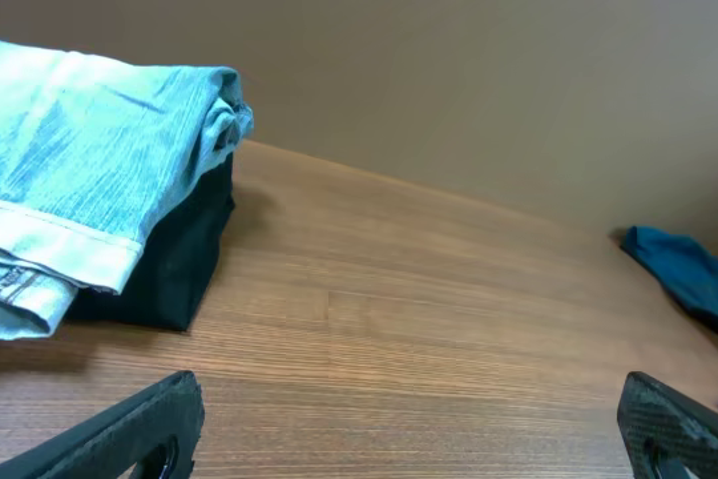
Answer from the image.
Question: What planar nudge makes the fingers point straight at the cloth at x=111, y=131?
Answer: left: 22.3 cm / up: 0.7 cm

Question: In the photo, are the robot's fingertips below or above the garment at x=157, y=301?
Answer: below

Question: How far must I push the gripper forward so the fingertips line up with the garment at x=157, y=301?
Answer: roughly 16.5 cm

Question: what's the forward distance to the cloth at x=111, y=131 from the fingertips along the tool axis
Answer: roughly 24.6 cm

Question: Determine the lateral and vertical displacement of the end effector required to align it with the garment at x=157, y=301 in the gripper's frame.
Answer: left: 16.9 cm / down: 8.7 cm

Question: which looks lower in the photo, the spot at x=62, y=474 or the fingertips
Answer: the spot at x=62, y=474

